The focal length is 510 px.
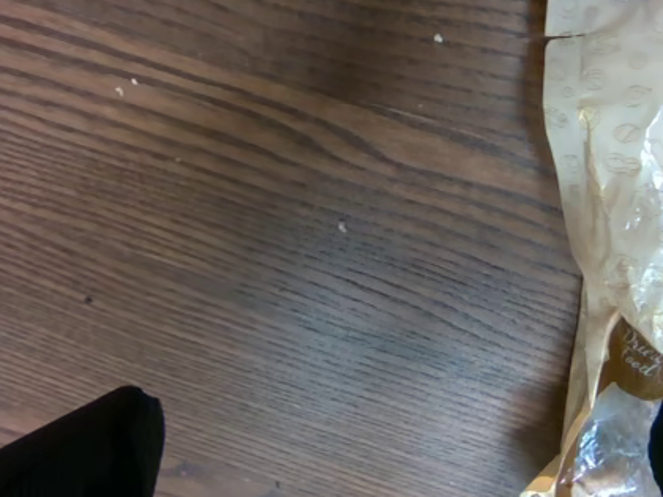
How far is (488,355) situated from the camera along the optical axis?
0.554ft

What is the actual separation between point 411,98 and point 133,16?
0.277 feet

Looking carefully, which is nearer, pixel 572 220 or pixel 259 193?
pixel 572 220

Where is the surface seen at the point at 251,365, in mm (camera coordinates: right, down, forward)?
(-29, 43, 196)

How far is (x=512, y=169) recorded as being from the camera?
143 millimetres

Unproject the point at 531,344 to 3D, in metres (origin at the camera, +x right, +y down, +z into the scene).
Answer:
(0.066, 0.032, 0.163)

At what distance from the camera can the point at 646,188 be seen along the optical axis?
11.1 centimetres

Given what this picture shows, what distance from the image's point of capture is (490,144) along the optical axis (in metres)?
0.14

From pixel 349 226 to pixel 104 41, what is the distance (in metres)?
0.09

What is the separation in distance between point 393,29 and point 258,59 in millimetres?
40

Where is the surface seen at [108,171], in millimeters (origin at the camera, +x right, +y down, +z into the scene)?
(-72, -26, 179)

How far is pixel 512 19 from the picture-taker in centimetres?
12.8

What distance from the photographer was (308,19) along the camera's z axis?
14.3 cm

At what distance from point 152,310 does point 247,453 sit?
0.07 metres

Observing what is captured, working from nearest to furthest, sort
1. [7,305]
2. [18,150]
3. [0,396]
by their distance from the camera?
[18,150] < [7,305] < [0,396]

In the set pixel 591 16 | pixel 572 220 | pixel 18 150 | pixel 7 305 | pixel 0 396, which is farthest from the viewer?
pixel 0 396

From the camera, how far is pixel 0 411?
24.0 cm

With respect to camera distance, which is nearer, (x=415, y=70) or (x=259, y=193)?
(x=415, y=70)

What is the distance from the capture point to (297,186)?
0.535ft

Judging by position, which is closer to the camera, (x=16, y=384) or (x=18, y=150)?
(x=18, y=150)

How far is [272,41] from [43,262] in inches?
4.74

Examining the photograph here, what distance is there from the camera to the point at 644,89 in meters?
0.10

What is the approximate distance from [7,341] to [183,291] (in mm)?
85
